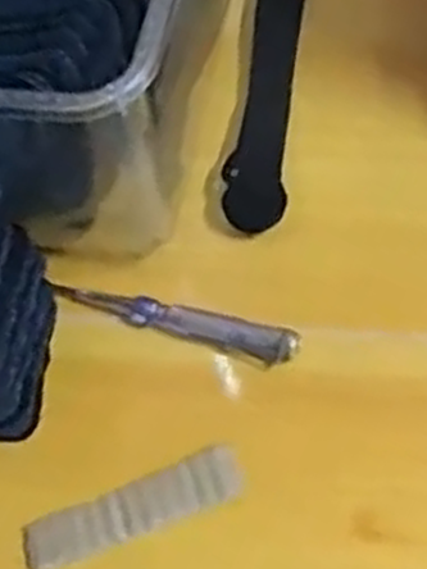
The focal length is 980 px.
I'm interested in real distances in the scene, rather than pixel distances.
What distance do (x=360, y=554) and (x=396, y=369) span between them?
7.7cm

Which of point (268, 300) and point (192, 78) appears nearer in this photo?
point (268, 300)

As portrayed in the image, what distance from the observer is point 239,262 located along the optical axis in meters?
0.456

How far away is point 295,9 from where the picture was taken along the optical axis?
526mm

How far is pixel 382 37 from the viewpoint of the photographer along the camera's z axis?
518 mm

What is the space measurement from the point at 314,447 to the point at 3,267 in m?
0.143

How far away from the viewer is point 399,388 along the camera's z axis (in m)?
0.407

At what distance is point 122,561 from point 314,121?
0.229m

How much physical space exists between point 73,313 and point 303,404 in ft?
0.371

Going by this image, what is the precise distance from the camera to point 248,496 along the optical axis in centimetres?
39.5

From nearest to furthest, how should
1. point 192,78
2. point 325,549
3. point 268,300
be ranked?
1. point 325,549
2. point 268,300
3. point 192,78

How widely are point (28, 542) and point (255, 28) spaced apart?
279mm

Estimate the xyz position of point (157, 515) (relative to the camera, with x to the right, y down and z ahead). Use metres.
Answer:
(-0.022, 0.091, 0.399)

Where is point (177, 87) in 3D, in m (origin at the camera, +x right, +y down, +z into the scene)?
(-0.018, -0.100, 0.499)

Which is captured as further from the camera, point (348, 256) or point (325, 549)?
point (348, 256)

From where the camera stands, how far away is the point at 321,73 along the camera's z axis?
50.3 centimetres

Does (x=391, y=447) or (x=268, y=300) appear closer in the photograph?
(x=391, y=447)

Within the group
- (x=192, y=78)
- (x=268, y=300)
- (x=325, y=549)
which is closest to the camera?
(x=325, y=549)

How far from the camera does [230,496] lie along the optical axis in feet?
1.305

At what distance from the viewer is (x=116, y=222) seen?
45.5 cm

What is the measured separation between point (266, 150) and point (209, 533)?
186mm

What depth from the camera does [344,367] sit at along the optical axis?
0.415m

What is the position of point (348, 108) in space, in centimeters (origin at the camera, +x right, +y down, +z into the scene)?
(6.8, -9.0, 49.3)
